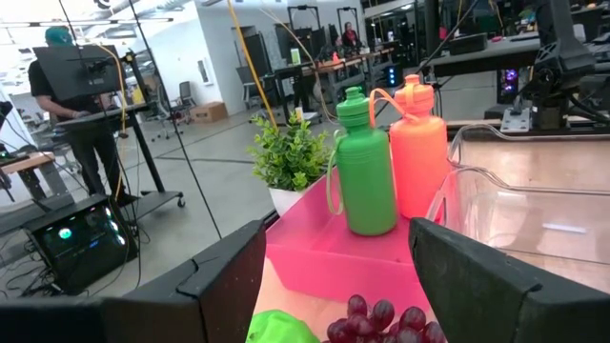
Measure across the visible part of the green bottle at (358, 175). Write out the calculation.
True span ≈ 19.2 cm
Edges: (349, 88), (365, 234)
Span in the image = √((365 − 349)² + (234 − 88)²) = 147 px
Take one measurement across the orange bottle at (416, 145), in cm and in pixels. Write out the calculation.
True span ≈ 7.0 cm
Edges: (391, 148), (446, 143)
Span in the image = √((446 − 391)² + (148 − 143)²) = 55 px
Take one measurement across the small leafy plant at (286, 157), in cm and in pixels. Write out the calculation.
True span ≈ 10.6 cm
Edges: (279, 188), (297, 118)
Span in the image = √((297 − 279)² + (188 − 118)²) = 72 px
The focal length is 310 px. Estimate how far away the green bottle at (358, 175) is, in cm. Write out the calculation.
Distance from the camera = focal length × true span ÷ span in the image = 310 × 19.2 ÷ 147 = 40.5 cm
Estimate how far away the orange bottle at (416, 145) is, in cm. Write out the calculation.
Distance from the camera = focal length × true span ÷ span in the image = 310 × 7.0 ÷ 55 = 39.5 cm
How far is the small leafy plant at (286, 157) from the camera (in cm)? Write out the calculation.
Distance from the camera = focal length × true span ÷ span in the image = 310 × 10.6 ÷ 72 = 45.6 cm
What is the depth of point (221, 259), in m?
0.074
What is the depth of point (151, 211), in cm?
252.9
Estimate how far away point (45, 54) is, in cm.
205.3
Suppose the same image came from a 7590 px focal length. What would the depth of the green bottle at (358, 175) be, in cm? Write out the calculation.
Distance from the camera = focal length × true span ÷ span in the image = 7590 × 19.2 ÷ 147 = 991.3 cm
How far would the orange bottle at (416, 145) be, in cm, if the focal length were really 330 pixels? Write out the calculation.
Distance from the camera = focal length × true span ÷ span in the image = 330 × 7.0 ÷ 55 = 42.0 cm
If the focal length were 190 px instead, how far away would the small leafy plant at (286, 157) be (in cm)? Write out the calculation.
Distance from the camera = focal length × true span ÷ span in the image = 190 × 10.6 ÷ 72 = 28.0 cm
